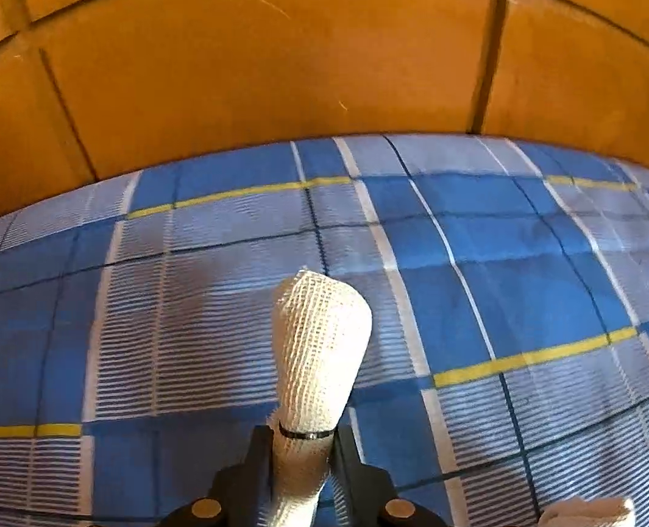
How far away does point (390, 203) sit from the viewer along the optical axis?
252 millimetres

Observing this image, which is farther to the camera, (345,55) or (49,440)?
(345,55)

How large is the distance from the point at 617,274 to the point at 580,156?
18.1 centimetres

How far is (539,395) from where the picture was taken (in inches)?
6.36

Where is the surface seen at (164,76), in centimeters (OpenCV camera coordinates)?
(-12.4, -15.9, 26.0)

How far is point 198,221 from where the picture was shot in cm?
24.1

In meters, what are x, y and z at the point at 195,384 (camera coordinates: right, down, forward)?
(-0.063, 0.057, 0.167)

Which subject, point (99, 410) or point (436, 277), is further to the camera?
point (436, 277)

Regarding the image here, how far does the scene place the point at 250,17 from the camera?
0.794ft

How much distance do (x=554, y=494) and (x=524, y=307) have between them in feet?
0.352

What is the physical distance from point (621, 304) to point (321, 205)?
224 millimetres

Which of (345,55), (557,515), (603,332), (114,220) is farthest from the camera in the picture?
(345,55)

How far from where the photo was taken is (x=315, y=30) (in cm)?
26.0

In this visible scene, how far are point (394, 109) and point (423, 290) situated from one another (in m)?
0.202

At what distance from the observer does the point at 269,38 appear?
258 millimetres

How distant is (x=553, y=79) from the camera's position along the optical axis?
30.7 centimetres

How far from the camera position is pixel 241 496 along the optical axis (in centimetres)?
6.9

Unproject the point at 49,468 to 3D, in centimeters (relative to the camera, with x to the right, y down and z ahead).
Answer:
(-14.1, 9.7, 13.0)

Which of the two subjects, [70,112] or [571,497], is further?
[70,112]

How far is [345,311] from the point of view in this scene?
9.7 centimetres

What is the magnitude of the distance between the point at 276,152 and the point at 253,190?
0.176 feet

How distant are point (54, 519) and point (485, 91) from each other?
0.460 metres

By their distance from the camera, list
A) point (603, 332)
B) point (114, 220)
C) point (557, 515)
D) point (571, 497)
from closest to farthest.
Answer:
1. point (557, 515)
2. point (571, 497)
3. point (603, 332)
4. point (114, 220)
